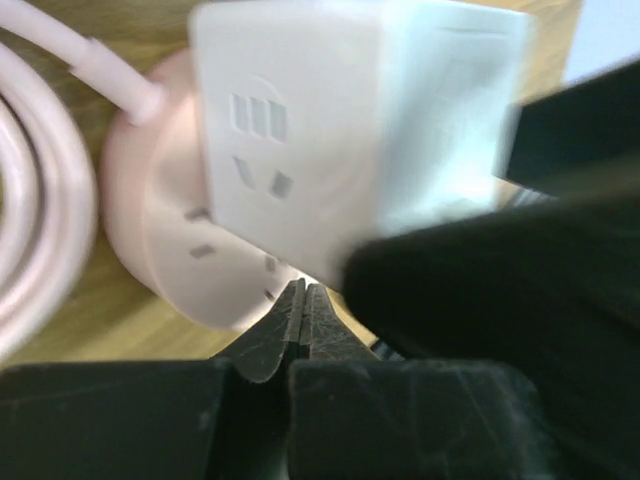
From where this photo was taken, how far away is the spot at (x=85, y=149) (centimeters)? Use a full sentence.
The distance from the camera to the spot at (x=85, y=149) is 10.7 centimeters.
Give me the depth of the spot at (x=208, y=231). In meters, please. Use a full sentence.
Seen from the camera, the spot at (x=208, y=231) lies at a depth of 0.117 meters.
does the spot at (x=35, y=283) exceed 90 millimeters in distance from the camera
Yes.
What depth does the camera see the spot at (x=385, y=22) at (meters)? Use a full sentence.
From where the picture was taken, the spot at (x=385, y=22) is about 0.061 meters away.
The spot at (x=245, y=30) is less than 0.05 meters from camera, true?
No.
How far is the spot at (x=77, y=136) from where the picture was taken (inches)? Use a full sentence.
The spot at (x=77, y=136) lies at roughly 4.0 inches from the camera.
